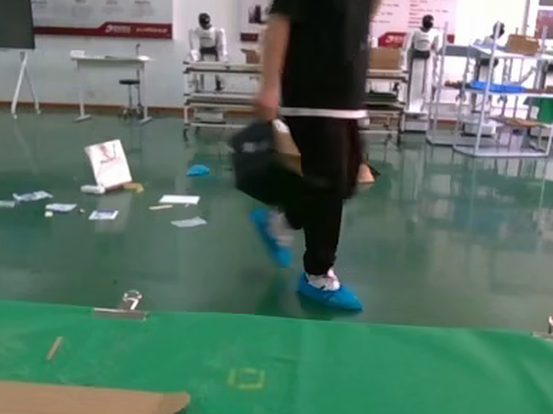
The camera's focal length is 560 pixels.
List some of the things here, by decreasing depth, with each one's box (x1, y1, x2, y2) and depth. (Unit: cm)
1. white standing desk: [70, 52, 153, 122]; 679.1 cm
2. white humanoid robot: [189, 13, 228, 92]; 674.1 cm
3. white humanoid robot: [404, 14, 443, 113]; 669.1 cm
4. brown cardboard box: [506, 34, 540, 56]; 605.6 cm

